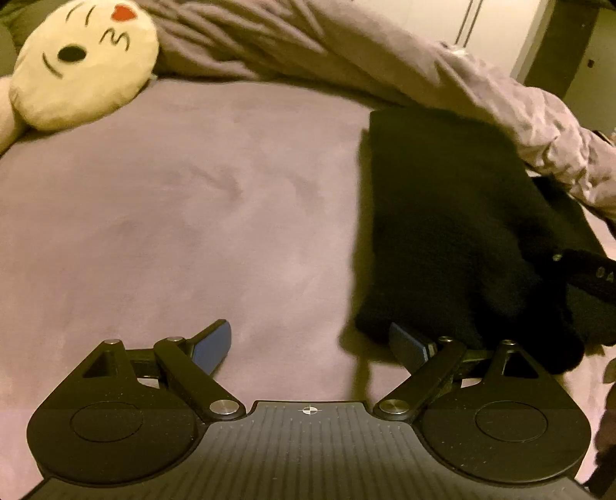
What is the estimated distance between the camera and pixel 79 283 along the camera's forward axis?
6.26 inches

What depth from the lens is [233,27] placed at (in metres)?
0.379

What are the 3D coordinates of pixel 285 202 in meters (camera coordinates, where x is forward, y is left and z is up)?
(0.249, 0.023, 0.046)

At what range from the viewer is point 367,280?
0.696ft

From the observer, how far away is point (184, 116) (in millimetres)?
326

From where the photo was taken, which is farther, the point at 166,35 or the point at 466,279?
the point at 166,35

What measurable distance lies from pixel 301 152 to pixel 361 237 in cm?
13.1

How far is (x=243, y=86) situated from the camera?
42.3cm

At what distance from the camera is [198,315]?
0.554 ft

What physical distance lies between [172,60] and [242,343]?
1.671 ft

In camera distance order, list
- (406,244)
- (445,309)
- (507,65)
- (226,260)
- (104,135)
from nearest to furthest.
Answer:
1. (445,309)
2. (406,244)
3. (226,260)
4. (104,135)
5. (507,65)

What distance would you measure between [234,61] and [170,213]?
38.2 centimetres

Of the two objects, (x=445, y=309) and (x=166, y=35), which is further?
(x=166, y=35)

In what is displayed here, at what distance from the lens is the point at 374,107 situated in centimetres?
44.6

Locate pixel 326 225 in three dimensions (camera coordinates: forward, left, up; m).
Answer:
(0.241, -0.012, 0.025)

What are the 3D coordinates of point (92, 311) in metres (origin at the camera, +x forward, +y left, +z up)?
(0.150, 0.147, -0.038)

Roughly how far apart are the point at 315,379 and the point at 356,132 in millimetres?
325

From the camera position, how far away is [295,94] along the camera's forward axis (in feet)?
1.391

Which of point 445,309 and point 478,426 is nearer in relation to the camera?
point 478,426

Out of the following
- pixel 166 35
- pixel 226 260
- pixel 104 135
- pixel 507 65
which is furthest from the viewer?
pixel 507 65

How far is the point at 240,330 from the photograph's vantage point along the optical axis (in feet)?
0.554

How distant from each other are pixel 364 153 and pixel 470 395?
0.318 meters

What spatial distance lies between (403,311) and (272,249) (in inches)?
4.29
